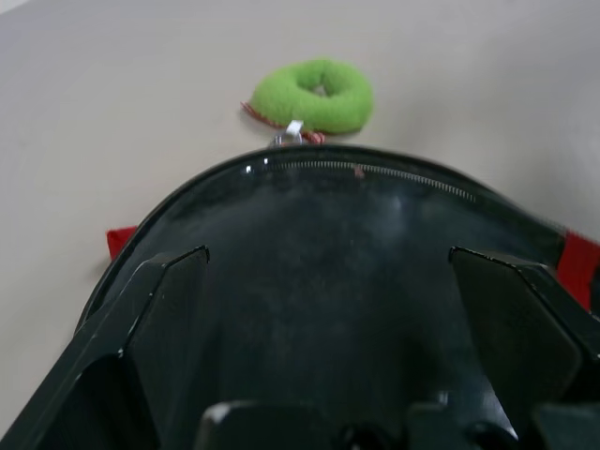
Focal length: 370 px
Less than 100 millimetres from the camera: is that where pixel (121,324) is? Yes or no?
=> Yes
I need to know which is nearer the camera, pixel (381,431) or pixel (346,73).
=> Closer: pixel (381,431)
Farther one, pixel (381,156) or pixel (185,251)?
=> pixel (381,156)
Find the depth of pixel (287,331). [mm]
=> Depth: 117 millimetres.
